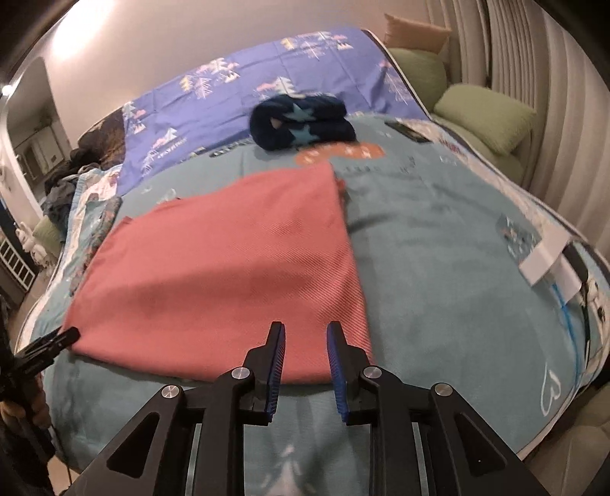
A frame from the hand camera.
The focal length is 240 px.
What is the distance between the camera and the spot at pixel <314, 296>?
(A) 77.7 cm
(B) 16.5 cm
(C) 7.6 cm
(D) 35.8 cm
(B) 16.5 cm
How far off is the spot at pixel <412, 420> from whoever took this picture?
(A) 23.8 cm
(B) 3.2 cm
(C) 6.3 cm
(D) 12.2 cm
(C) 6.3 cm
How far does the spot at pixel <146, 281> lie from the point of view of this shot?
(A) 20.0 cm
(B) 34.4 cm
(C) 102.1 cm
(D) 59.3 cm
(A) 20.0 cm
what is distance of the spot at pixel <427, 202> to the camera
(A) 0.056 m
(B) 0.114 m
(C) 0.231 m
(C) 0.231 m
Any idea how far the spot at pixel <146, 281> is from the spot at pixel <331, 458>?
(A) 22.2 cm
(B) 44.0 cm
(A) 22.2 cm
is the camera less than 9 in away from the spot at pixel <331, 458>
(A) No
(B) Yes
(B) Yes
